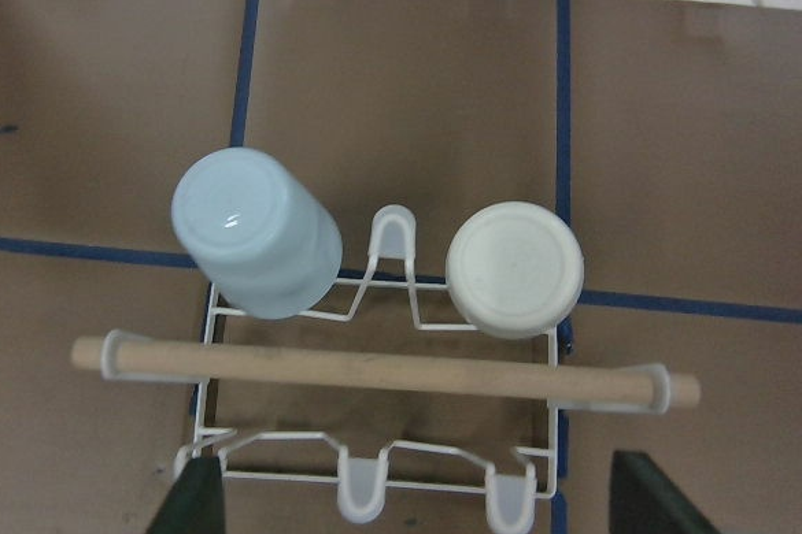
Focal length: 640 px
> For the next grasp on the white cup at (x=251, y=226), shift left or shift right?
left
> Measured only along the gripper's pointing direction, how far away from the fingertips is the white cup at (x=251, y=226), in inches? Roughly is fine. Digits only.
5
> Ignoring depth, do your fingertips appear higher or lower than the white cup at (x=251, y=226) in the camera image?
lower
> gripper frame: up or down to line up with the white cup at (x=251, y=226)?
up
